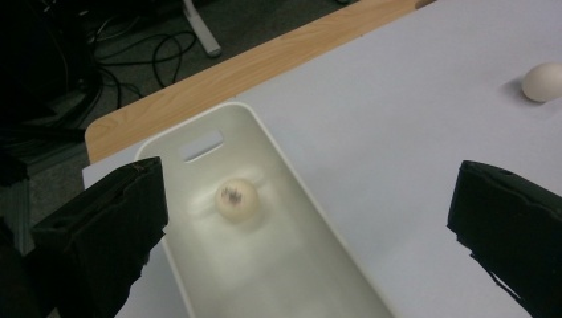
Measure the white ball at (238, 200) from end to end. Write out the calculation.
Physical span ≈ 3.9 cm
Edges: (215, 200), (257, 200)
Apparent span = 257 - 215 = 42 px
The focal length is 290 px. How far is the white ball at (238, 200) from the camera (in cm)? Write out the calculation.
Distance from the camera = focal length × physical span / apparent span = 290 × 3.9 / 42 = 26.9 cm
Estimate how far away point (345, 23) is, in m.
0.458
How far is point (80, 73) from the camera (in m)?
1.324
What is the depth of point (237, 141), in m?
0.263
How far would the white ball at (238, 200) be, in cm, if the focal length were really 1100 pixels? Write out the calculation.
Distance from the camera = focal length × physical span / apparent span = 1100 × 3.9 / 42 = 102.1 cm
